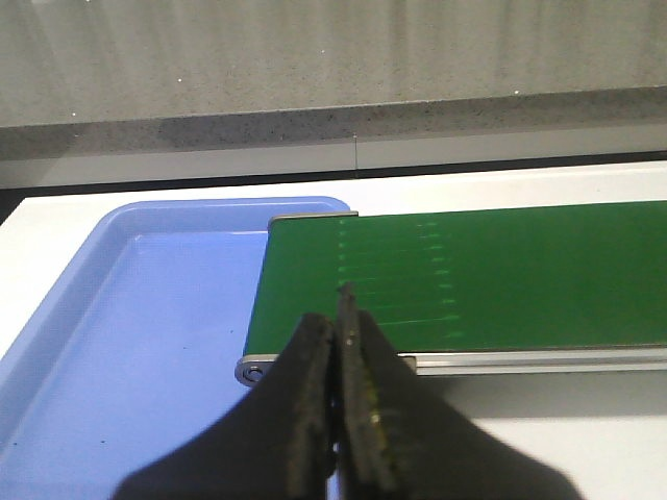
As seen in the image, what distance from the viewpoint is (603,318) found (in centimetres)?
33.2

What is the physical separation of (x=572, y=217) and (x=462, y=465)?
40.1 centimetres

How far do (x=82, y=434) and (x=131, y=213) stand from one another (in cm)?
24.4

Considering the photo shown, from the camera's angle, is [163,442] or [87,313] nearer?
[163,442]

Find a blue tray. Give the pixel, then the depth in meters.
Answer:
(137, 344), 0.431 meters

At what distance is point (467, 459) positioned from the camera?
0.064m

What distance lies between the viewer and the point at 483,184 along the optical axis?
592 millimetres

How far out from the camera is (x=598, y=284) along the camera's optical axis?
356mm

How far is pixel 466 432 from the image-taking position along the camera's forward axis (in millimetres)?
70

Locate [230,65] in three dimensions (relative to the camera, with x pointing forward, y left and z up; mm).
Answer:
(699, 141, 220)

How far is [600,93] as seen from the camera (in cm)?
54.4

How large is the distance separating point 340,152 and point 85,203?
0.313m

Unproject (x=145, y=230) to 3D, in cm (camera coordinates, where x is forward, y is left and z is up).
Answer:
(55.2, 20.3, -0.4)

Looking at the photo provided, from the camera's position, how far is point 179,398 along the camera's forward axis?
1.263 ft

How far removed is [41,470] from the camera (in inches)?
13.64

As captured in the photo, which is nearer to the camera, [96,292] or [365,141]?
[96,292]

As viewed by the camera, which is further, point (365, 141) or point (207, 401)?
point (365, 141)

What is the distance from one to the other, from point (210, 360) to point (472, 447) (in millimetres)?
373
